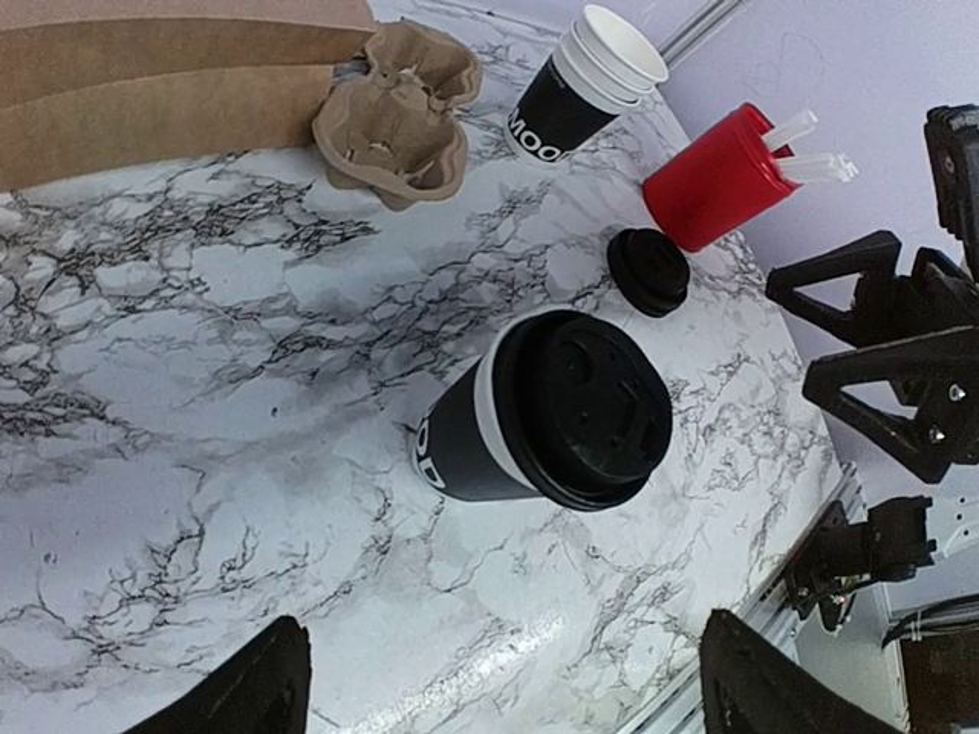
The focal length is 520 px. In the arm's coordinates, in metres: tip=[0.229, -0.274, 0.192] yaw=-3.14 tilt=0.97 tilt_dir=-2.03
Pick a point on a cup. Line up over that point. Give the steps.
Cup: at (459, 444)
Going straight down, the gripper lands at: (311, 603)
Error right in the picture ≈ 0.048 m
Error up in the picture ≈ 0.076 m
Picture right, in the arm's axes = (cos(yaw), sin(yaw)) = (cos(-3.14), sin(-3.14)) = (-1.000, -0.002)
Picture up, in the arm's axes = (-sin(yaw), cos(yaw)) = (0.002, -1.000)
Move = error right · picture right + error up · picture up = 0.048 · (-1.000, -0.002) + 0.076 · (0.002, -1.000) = (-0.048, -0.076) m
Goal = tip + move = (0.229, -0.274) + (-0.048, -0.076) = (0.181, -0.350) m
Distance to move = √((-0.048)² + (-0.076)²) = 0.090 m
Lined up before moving (within 0.02 m)? 0.090 ≥ 0.02, so no
